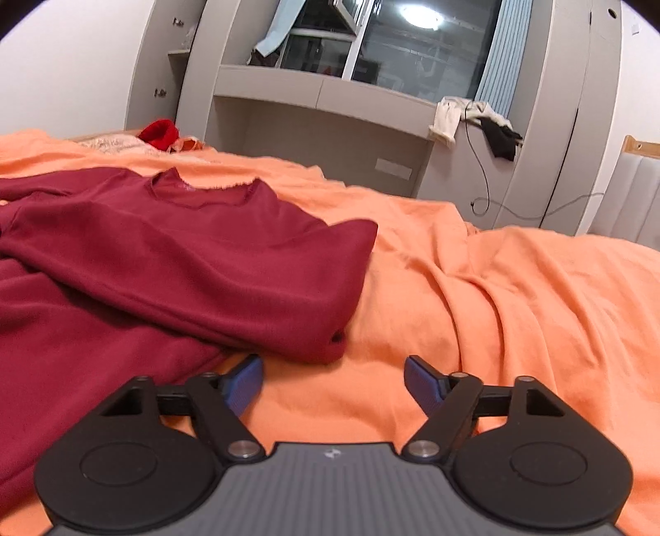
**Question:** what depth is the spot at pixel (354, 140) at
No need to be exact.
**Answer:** About 199 centimetres

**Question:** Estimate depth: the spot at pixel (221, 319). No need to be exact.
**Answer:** About 15 centimetres

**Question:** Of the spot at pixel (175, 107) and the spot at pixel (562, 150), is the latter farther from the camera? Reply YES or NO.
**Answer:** NO

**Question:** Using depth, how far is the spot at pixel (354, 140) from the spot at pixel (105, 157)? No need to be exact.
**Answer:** About 185 centimetres

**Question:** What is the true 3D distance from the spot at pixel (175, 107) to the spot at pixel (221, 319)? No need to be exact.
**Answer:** About 246 centimetres

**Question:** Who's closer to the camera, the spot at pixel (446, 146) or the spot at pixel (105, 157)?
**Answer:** The spot at pixel (105, 157)

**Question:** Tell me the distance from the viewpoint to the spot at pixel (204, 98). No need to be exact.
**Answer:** About 154 centimetres

